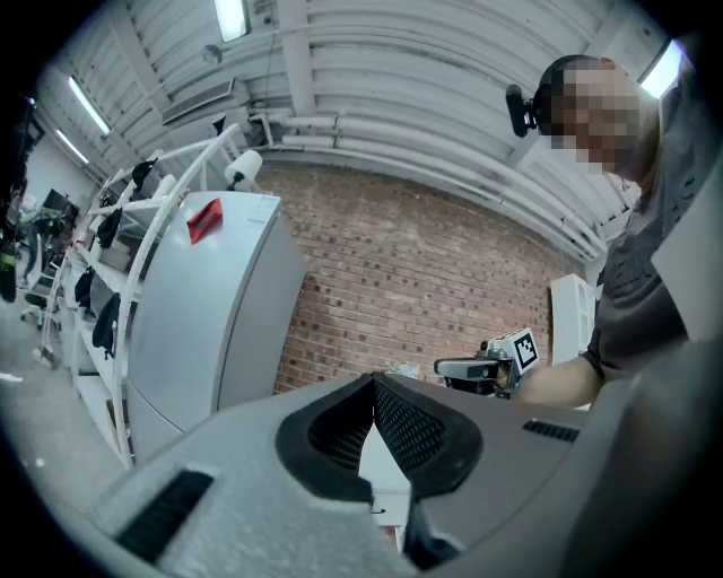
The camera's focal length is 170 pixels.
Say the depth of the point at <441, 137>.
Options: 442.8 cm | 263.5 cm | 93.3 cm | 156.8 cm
93.3 cm
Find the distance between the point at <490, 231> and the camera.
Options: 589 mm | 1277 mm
1277 mm
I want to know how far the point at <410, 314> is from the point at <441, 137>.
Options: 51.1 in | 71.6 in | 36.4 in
51.1 in
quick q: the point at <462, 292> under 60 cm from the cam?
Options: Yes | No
No
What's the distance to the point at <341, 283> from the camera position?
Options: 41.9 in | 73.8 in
41.9 in
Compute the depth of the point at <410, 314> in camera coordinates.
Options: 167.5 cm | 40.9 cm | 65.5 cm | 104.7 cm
104.7 cm
